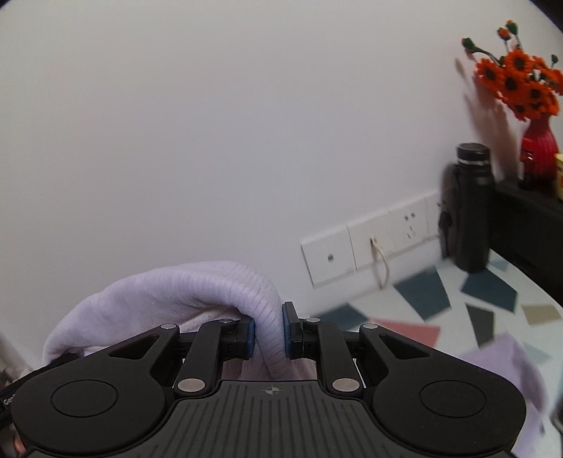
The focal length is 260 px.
Question: Does this frame include the patterned desk? Write 1 for yes and 0 for no.
Answer: 1

Question: Do you have the wall sockets in sight? Write 1 for yes and 0 for no.
Answer: 1

Question: Could you estimate how far point (167, 329) is from the camera (cm)?
Answer: about 8.3 cm

Question: Distance from the black bottle near (473, 208) to point (463, 262) (cm)?
Answer: about 12.2 cm

